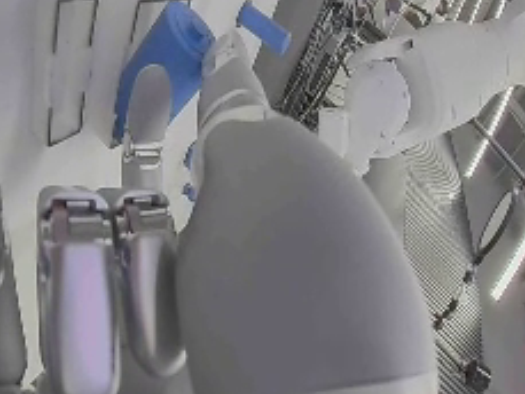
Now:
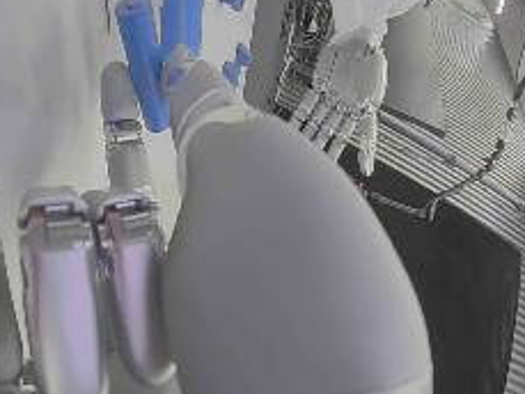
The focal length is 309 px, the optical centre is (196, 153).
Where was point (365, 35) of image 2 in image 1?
[343, 164]
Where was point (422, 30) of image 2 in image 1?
[395, 181]
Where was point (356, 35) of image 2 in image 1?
[334, 161]
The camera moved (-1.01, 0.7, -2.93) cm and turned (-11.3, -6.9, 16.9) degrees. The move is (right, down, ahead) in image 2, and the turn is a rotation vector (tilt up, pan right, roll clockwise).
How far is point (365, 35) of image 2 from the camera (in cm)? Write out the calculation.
In image 1: (343, 164)
Lens distortion: too large to triangulate
Depth by eye: about 32.9 cm
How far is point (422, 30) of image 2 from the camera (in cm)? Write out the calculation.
In image 1: (395, 181)
Lens distortion: too large to triangulate
Depth by eye: about 81.6 cm
